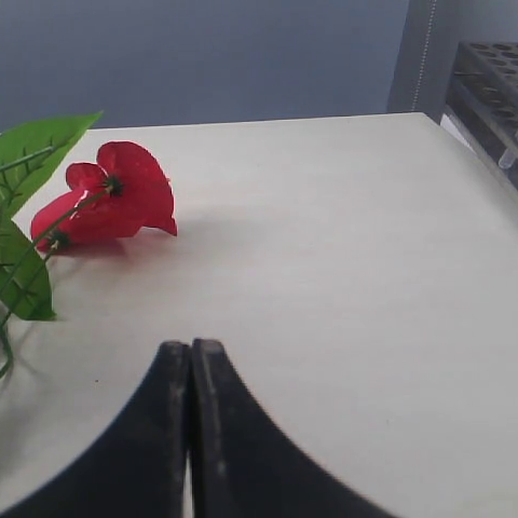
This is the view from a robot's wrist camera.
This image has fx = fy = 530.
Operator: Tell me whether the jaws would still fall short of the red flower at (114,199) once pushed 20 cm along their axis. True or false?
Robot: true
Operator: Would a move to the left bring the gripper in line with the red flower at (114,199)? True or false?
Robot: true
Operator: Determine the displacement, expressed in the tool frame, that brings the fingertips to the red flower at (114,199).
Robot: left: 5.8 cm / down: 4.5 cm / forward: 29.8 cm
